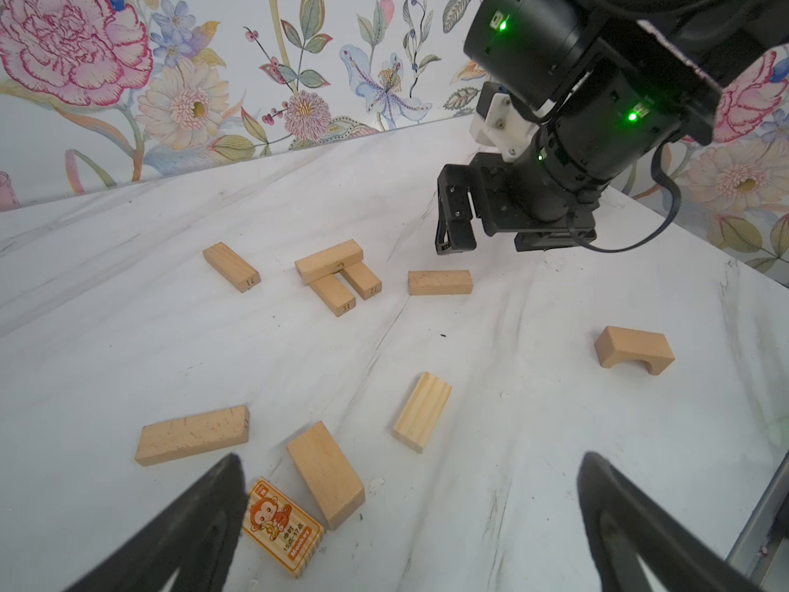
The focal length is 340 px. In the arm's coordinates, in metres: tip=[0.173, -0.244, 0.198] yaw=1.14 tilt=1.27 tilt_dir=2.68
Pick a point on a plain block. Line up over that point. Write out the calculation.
Plain block: at (324, 469)
Going straight down, the gripper lands at: (385, 582)
Gap right in the picture ≈ -0.046 m
Gap up in the picture ≈ 0.056 m
Picture right, in the arm's axes = (cos(yaw), sin(yaw)) = (cos(1.14), sin(1.14)) = (0.418, 0.909)
Picture up, in the arm's axes = (-sin(yaw), cos(yaw)) = (-0.909, 0.418)
Move = gap right × picture right + gap up × picture up = -0.046 × (0.418, 0.909) + 0.056 × (-0.909, 0.418) = (-0.070, -0.018) m
Goal = tip + move = (0.173, -0.244) + (-0.070, -0.018) = (0.103, -0.262) m
Length of the move = √((-0.070)² + (-0.018)²) = 0.072 m
Lined up before moving (within 0.02 m)? 0.072 ≥ 0.02, so no
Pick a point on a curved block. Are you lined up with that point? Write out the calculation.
Curved block: at (621, 344)
Going straight down, the gripper lands at: (385, 582)
Gap right in the picture ≈ 0.225 m
Gap up in the picture ≈ 0.166 m
Picture right, in the arm's axes = (cos(yaw), sin(yaw)) = (cos(1.14), sin(1.14)) = (0.418, 0.909)
Picture up, in the arm's axes = (-sin(yaw), cos(yaw)) = (-0.909, 0.418)
Move = gap right × picture right + gap up × picture up = 0.225 × (0.418, 0.909) + 0.166 × (-0.909, 0.418) = (-0.057, 0.274) m
Goal = tip + move = (0.173, -0.244) + (-0.057, 0.274) = (0.116, 0.030) m
Length of the move = √((-0.057)² + 0.274²) = 0.280 m
Lined up (within 0.02 m)? 0.280 ≥ 0.02, so no
